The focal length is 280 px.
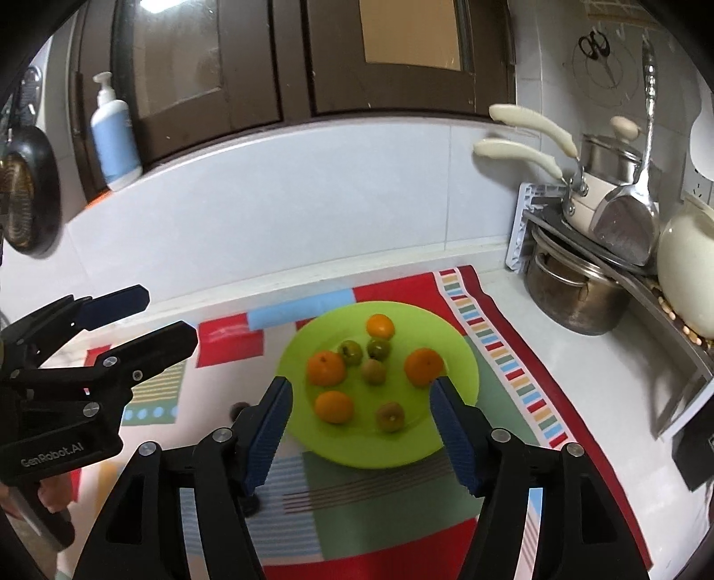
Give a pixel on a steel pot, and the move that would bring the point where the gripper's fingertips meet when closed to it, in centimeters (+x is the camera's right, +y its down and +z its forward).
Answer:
[576,299], offset (29.4, -4.6, 16.4)

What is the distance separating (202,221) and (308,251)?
153 millimetres

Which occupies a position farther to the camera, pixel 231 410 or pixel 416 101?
pixel 416 101

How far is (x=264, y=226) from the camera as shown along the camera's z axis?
0.33 meters

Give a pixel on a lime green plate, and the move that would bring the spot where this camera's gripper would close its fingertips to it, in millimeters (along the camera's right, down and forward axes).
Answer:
(460, 357), offset (109, 20, 160)

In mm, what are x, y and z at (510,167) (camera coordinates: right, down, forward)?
(237, -221, 349)

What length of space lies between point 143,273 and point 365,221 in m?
0.34

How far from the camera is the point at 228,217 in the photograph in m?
0.31

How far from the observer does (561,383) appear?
0.26 meters

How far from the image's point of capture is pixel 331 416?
0.24 m

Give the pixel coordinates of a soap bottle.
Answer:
(114,134)

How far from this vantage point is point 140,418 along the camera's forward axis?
253mm

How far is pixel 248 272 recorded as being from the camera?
0.36 m

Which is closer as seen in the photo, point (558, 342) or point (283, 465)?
point (283, 465)

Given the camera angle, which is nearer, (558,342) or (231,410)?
(231,410)

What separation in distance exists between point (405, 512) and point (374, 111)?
47.5 centimetres

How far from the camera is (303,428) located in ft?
0.78

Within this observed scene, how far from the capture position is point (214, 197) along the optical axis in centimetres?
28.8

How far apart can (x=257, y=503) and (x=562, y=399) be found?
336 millimetres

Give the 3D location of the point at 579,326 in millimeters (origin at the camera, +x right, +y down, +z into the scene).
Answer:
(316, 29, 307)
